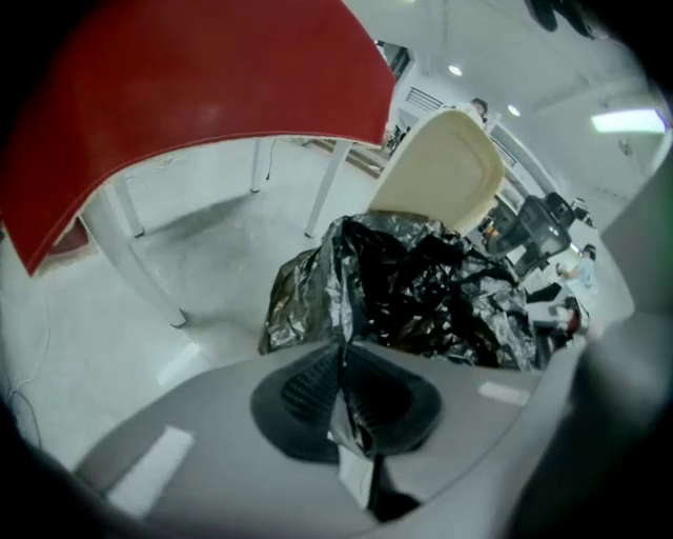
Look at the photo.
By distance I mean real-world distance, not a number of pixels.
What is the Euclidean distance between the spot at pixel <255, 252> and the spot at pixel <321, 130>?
0.545 metres

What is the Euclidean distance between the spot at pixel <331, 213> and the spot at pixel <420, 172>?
0.972 metres

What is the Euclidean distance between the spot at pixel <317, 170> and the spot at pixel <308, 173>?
0.226 metres

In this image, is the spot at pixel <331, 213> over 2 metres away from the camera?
no

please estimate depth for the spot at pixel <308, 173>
1.455 metres

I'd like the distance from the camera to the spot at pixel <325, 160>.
2.021 metres

